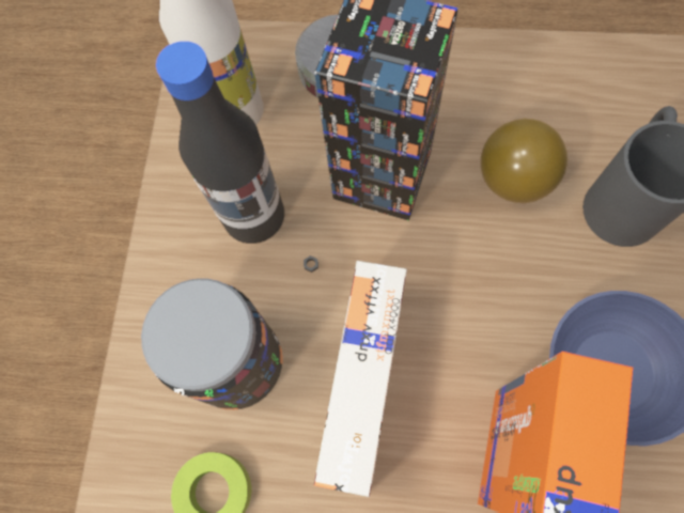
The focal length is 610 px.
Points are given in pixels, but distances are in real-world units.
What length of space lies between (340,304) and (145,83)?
1132mm

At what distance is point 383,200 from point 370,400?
0.19 metres

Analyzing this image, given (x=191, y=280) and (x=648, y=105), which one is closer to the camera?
(x=191, y=280)

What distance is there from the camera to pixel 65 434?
120.7cm

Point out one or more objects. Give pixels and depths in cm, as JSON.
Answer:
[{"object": "bowl", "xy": [638, 345], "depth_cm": 51.6}, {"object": "ball", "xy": [524, 160], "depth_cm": 50.4}, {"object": "box", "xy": [361, 379], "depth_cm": 43.7}]

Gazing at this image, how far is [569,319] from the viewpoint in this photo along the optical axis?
500 mm

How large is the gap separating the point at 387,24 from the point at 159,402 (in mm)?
357

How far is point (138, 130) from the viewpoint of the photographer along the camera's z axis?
1424mm

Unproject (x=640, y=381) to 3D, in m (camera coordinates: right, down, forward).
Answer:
(0.249, 0.104, 0.507)

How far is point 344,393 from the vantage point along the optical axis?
435mm

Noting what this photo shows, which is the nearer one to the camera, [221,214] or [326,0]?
[221,214]

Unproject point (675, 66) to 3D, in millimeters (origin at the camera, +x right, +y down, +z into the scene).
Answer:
(333, -189, 607)

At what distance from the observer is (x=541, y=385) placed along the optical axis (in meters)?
0.36

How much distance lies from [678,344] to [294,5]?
51.16 inches

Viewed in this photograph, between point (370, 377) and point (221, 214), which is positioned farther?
point (221, 214)

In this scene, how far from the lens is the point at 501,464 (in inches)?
16.79

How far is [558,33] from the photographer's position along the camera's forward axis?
0.63 metres

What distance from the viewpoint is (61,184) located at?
1388mm
